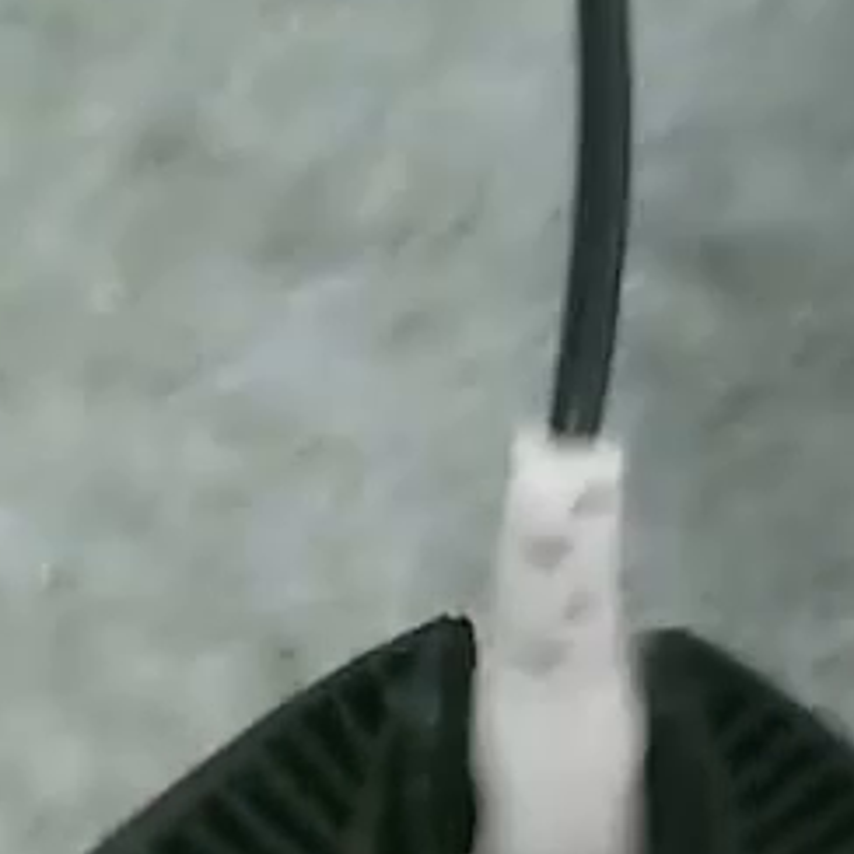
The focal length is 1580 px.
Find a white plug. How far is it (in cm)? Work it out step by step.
Pixel: (561, 736)
Opposite edges: (476, 806), (640, 792)
Size in the image = √((640 − 476)² + (806 − 792)²) = 165 px
Physical size ≈ 1.3 cm
Distance from the camera = focal length × physical size / size in the image = 1580 × 1.3 / 165 = 12.4 cm
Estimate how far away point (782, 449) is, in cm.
15.9
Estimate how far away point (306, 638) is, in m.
0.161
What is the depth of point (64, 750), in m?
0.162
